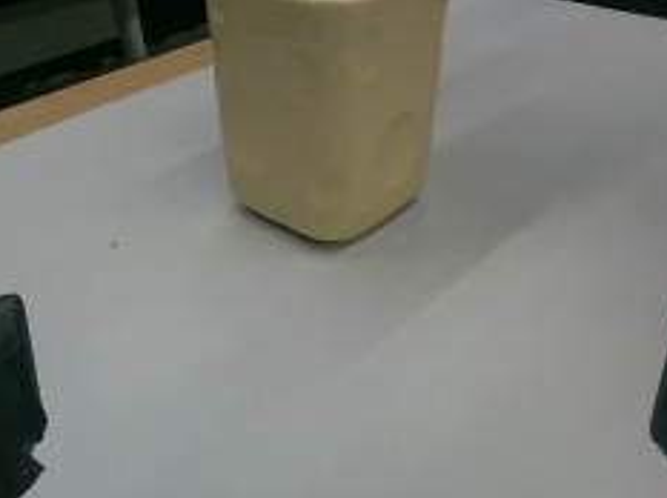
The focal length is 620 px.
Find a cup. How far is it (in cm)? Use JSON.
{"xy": [327, 104], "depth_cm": 24.4}
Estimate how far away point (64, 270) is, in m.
0.29
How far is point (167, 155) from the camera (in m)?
0.37
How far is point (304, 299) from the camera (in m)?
0.27
